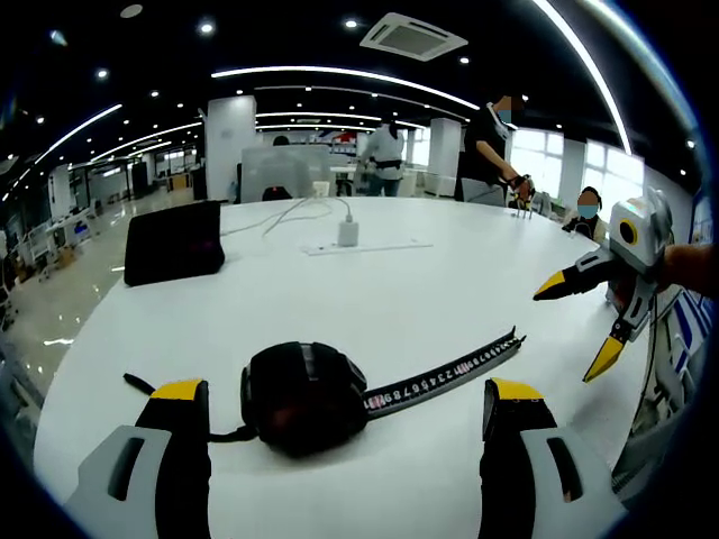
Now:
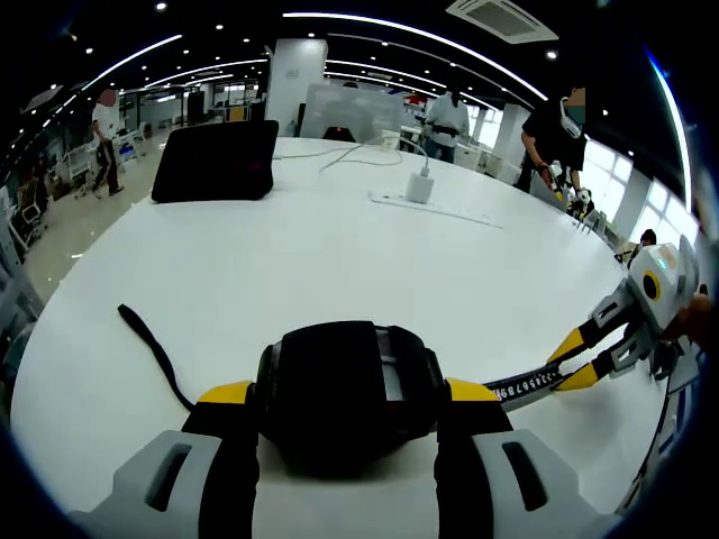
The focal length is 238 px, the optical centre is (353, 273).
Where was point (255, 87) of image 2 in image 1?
[193, 151]
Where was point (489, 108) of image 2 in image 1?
[416, 128]
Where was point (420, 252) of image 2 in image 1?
[353, 289]
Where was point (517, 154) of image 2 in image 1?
[450, 165]
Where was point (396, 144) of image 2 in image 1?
[327, 191]
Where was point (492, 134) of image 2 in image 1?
[424, 152]
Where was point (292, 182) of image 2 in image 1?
[240, 252]
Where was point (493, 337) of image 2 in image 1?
[425, 340]
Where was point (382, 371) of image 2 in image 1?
[303, 366]
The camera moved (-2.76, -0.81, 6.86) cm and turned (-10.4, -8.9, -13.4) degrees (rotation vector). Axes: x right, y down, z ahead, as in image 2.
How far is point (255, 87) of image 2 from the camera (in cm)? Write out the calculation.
In image 1: (193, 151)
Lens distortion: too large to triangulate
Estimated depth ≈ 362.3 cm
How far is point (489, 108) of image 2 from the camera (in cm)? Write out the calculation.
In image 1: (416, 128)
Lens distortion: too large to triangulate
Estimated depth ≈ 435.9 cm
